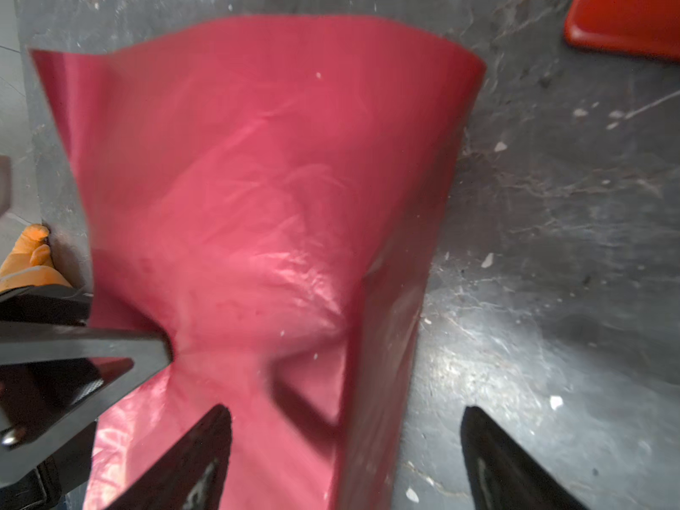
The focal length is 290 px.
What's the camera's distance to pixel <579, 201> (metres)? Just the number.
0.106
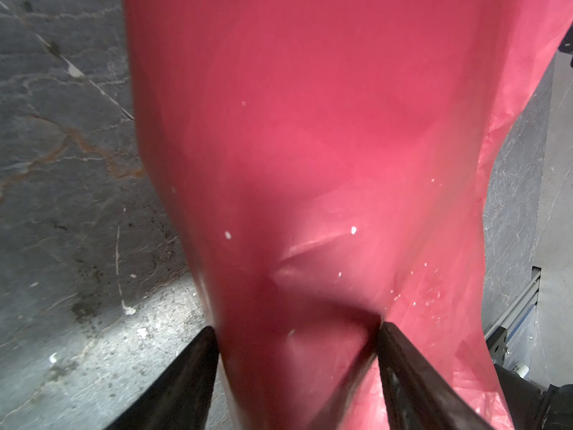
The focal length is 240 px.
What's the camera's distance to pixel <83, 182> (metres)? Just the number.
0.100
